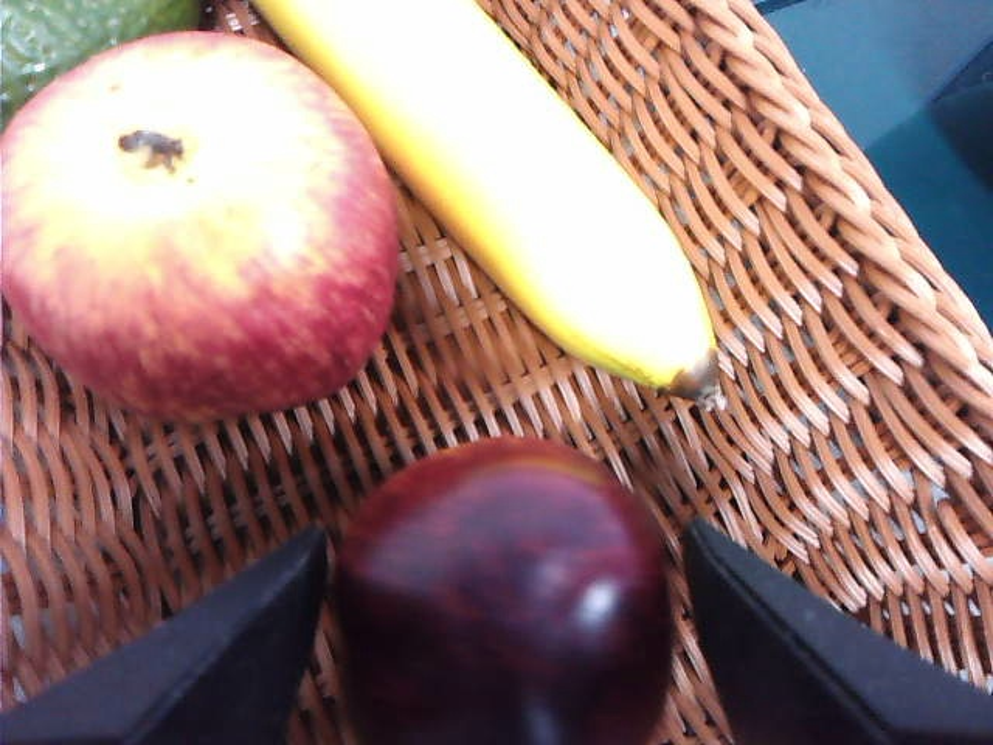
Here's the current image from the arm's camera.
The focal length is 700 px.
- If I'm looking into the lens and want the green fruit at (x=78, y=31) moved next to the banana, do I move it to my right or left?
- left
- Splitting the image with a vertical line between the red-yellow apple and the plum, is the plum in the left or right part?
- right
- Suppose something hits the green fruit at (x=78, y=31) on the side next to the banana. Does the green fruit at (x=78, y=31) move left or right in the image?
- left
- Taking the red-yellow apple as zero, is the gripper's sideways error toward the camera's left or right?
- right
- When painting this scene from back to front, would the banana be painted before the plum?
- yes
